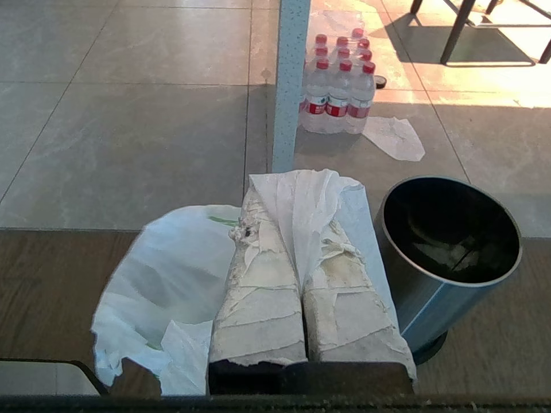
Prompt: Does the spot at (150,210) lie farther from the camera than the spot at (356,101)? (yes/no)
Response: no

Prompt: Tell me which of the wooden floor at (2,287) and the steel bin at (446,252) sits nearer to the lens.
Response: steel bin

Prompt: The spot at (239,80) and the spot at (108,209): which of them is farther from the lens?
Response: spot at (239,80)

Prompt: What depth does the camera see the spot at (174,62) at (centimeters)? Digits only.
Response: 137.6

